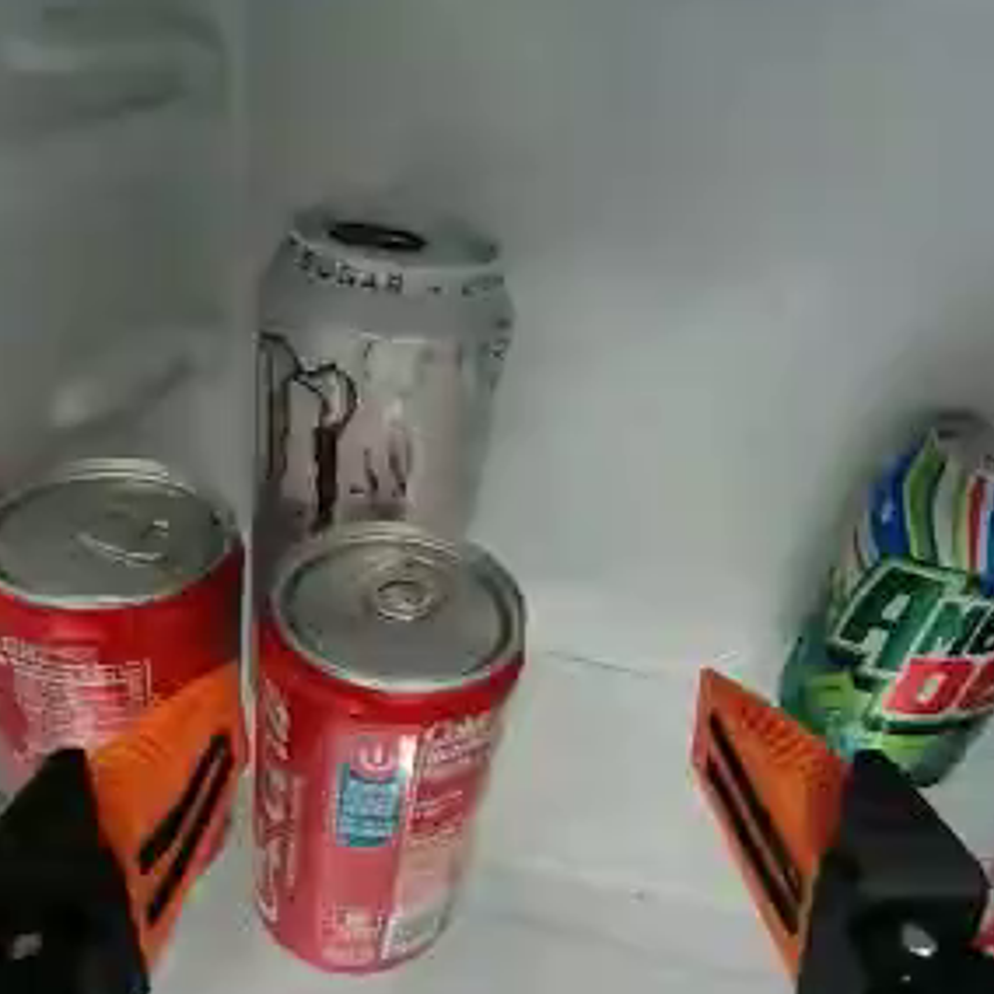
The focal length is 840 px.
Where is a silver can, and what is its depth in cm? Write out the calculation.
Pixel: (372, 418)
Endpoints: (257, 383), (498, 383)
Apparent size = 498 - 257 = 241 px
Actual size: about 6.2 cm
Depth = focal length * actual size / apparent size = 840 * 6.2 / 241 = 21.6 cm
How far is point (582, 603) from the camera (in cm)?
33.4
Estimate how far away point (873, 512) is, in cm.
26.6
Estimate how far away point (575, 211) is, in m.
0.27
